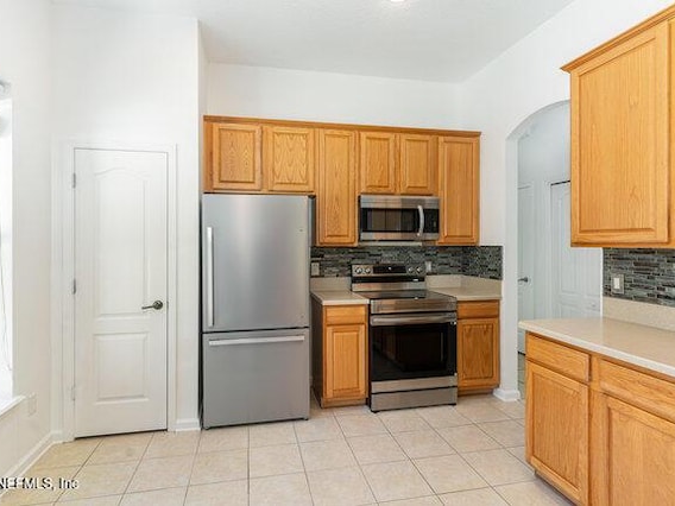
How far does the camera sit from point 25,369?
2290 millimetres

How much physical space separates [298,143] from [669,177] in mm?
2486

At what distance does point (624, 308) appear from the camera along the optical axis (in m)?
2.35

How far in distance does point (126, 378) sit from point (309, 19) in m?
2.94

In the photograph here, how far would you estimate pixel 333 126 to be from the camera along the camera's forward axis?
3.43 m

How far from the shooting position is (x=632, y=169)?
1940mm

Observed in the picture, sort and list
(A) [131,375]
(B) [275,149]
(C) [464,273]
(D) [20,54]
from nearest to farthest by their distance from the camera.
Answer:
1. (D) [20,54]
2. (A) [131,375]
3. (B) [275,149]
4. (C) [464,273]

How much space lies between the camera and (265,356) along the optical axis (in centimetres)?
290

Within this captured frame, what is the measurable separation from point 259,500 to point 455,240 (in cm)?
267

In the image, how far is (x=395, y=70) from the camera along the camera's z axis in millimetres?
3799

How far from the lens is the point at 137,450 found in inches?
99.5

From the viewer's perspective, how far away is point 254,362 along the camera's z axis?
9.45 ft

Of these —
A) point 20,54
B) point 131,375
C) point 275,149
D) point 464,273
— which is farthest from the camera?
point 464,273

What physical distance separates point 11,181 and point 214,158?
4.57ft

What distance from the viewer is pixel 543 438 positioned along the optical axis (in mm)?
2144

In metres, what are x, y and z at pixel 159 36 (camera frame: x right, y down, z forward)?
(-1.29, -1.57, 2.78)

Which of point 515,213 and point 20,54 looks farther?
point 515,213

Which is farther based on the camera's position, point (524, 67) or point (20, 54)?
point (524, 67)

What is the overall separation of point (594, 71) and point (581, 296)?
2.53 metres

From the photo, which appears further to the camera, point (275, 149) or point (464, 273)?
point (464, 273)

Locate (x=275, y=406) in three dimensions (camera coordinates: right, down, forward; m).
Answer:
(-0.47, 1.16, 2.92)

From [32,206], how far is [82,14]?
55.2 inches

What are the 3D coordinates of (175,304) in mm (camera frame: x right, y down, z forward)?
(-1182, 375, 2791)
